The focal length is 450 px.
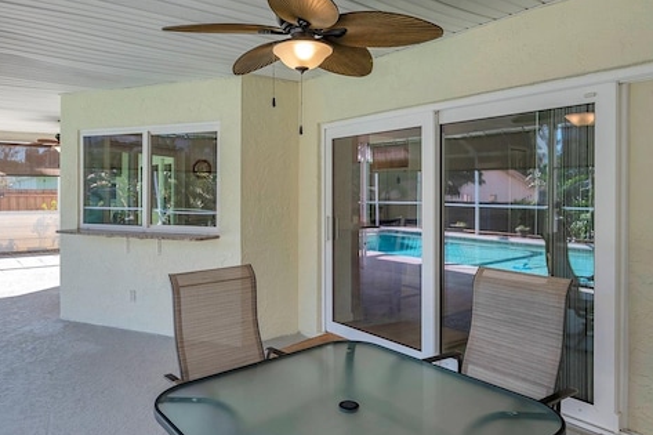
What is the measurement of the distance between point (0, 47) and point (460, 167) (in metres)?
3.54

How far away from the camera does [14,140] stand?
7.87 metres

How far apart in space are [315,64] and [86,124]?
148 inches

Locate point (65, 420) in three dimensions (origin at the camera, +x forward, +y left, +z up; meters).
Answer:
(2.76, 1.60, -1.24)

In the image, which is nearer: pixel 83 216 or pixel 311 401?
pixel 311 401

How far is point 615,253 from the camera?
99.7 inches

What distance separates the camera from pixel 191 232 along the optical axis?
4.36 meters

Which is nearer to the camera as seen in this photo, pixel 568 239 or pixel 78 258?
pixel 568 239

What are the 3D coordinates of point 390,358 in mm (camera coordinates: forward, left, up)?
(2157, -289, -648)

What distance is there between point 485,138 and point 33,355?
403 centimetres

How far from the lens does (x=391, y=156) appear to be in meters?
3.70

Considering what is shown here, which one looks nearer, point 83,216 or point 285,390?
point 285,390

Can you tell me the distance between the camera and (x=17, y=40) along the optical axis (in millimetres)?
3097

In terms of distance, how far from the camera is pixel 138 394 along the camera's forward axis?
10.3ft

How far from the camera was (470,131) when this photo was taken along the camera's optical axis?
317cm

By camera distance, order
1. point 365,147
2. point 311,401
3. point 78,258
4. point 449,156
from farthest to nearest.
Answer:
point 78,258
point 365,147
point 449,156
point 311,401

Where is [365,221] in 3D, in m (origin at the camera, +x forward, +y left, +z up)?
(4.02, -0.33, -0.03)

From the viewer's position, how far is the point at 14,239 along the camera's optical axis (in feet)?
30.6

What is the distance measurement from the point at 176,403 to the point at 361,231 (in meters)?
2.62

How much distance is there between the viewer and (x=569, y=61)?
8.55ft

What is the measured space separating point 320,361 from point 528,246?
1.62 m

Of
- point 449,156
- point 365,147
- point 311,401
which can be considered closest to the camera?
point 311,401

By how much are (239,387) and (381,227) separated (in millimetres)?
2301
